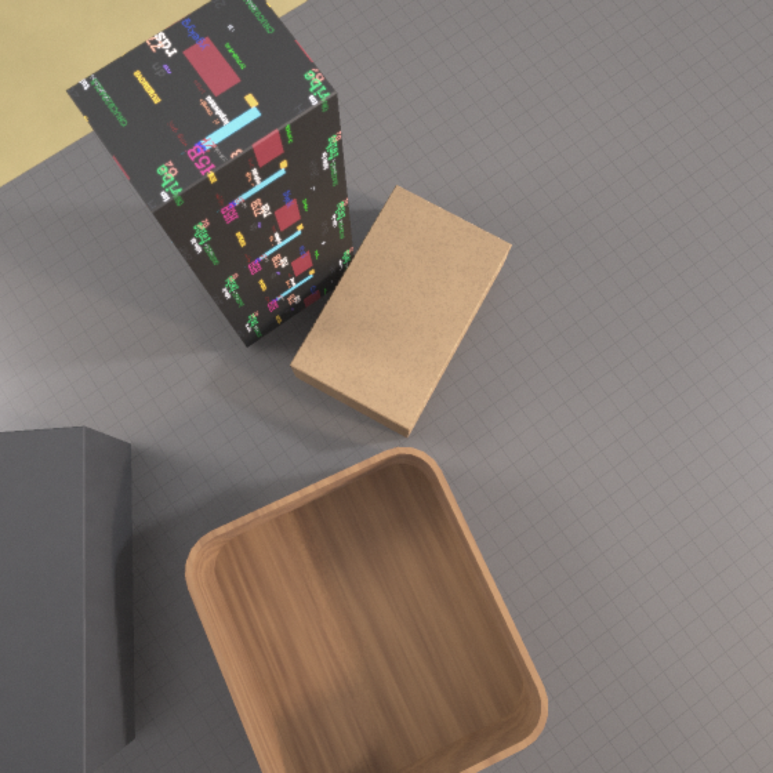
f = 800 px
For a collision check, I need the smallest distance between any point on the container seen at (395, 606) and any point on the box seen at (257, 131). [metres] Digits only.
0.11
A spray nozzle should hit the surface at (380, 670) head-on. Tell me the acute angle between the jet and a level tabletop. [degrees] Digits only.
90
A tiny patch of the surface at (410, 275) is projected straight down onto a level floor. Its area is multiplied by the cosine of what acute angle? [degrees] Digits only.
0
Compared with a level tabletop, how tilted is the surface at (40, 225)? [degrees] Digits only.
0
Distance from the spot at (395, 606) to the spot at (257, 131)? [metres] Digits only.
0.32
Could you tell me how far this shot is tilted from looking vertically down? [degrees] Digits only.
11
